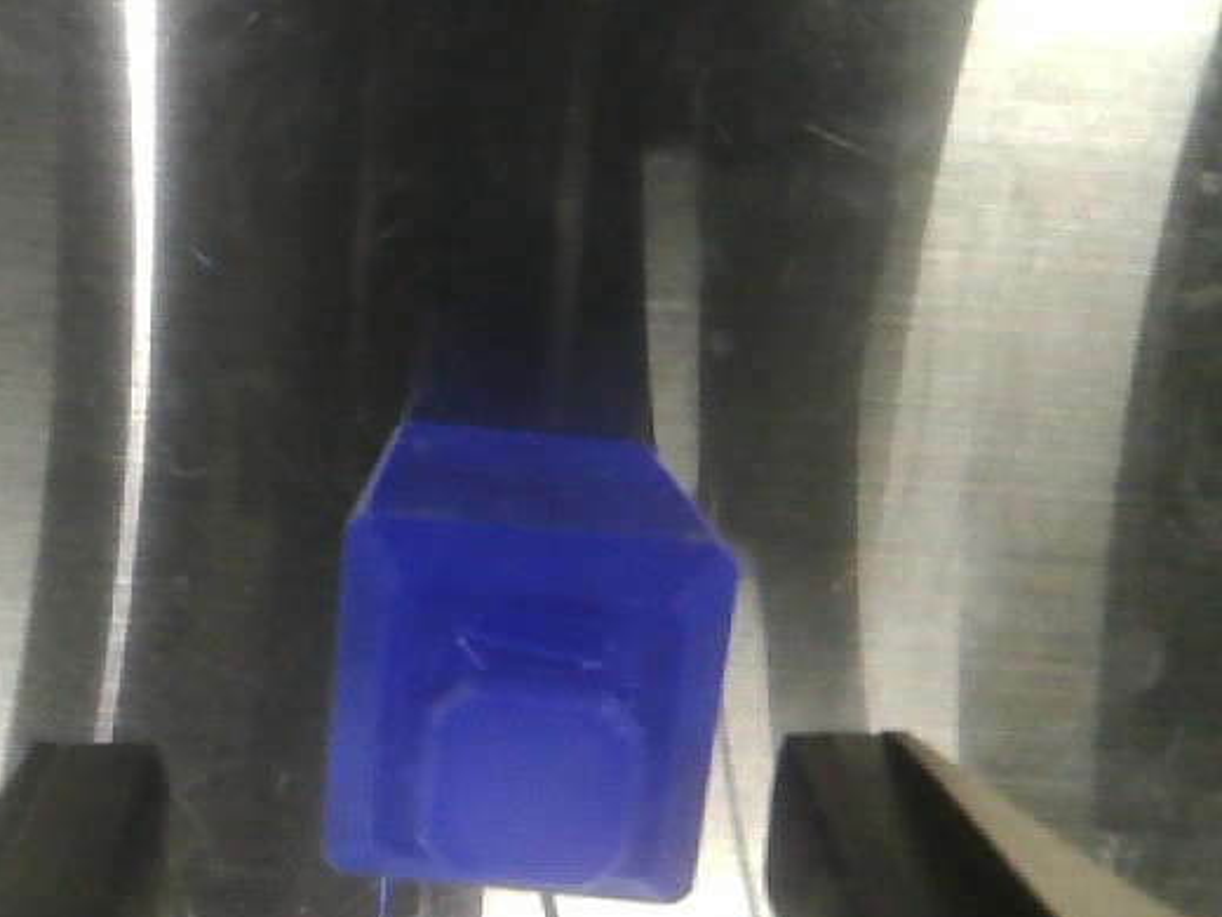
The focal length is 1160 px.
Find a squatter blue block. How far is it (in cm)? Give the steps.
Location: (541, 591)
Edge pixels: (339, 643), (719, 676)
Span in the image = √((719 - 339)² + (676 - 643)²) = 381 px
Real span ≈ 4.4 cm
Depth = focal length · real span / span in the image = 1160 · 4.4 / 381 = 13.4 cm
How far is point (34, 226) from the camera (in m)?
0.197
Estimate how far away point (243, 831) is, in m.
0.218
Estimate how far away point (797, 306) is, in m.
0.197
